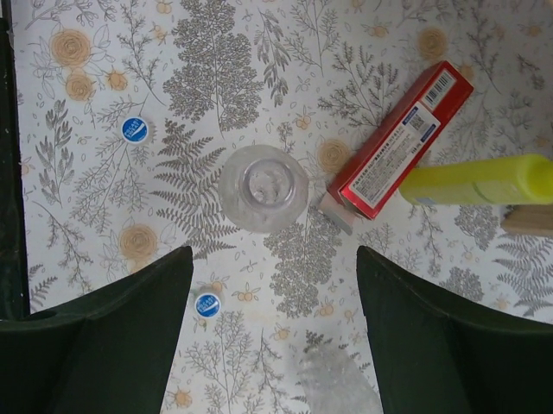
can u tell if the yellow squeeze bottle at (510, 180) is left or right of gripper
right
Where's the blue cap at (208, 304) relative to the claw, left or right?
left
In gripper-forward terms, how far away is the blue cap at (208, 304) from the tips?
3.0 in
How far does the arm still need to advance before the fingertips are even with the yellow squeeze bottle at (510, 180)?
3.7 in
